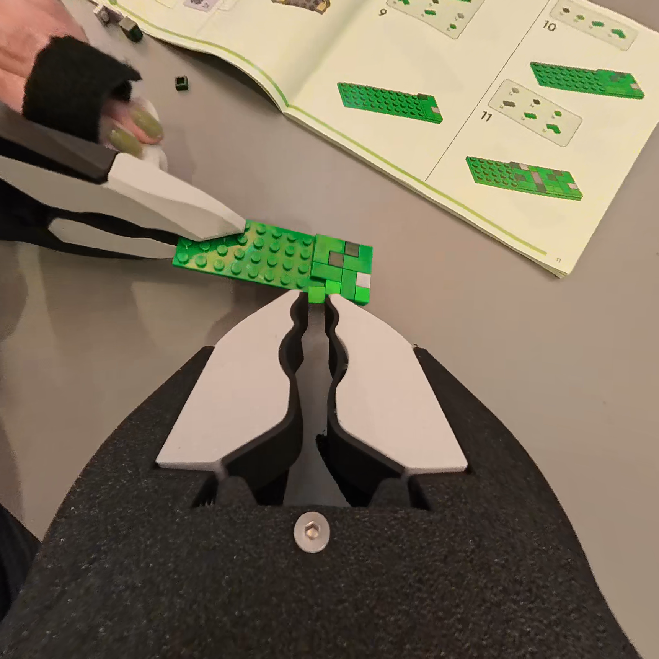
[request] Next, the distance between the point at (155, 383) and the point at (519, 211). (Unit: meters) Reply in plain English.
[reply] The 3D distance between the point at (155, 383) and the point at (519, 211) comes to 0.24m.
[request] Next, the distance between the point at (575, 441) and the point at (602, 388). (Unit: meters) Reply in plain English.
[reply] The 3D distance between the point at (575, 441) and the point at (602, 388) comes to 0.03m.
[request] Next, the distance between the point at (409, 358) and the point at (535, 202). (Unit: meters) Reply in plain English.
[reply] The 3D distance between the point at (409, 358) and the point at (535, 202) comes to 0.16m.
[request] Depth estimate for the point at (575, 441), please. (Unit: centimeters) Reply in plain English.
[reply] Seen from the camera, the point at (575, 441) lies at a depth of 17cm.
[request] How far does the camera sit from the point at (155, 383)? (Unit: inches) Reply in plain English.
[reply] The point at (155, 383) lies at roughly 7in from the camera.
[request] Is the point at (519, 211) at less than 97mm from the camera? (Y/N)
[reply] N
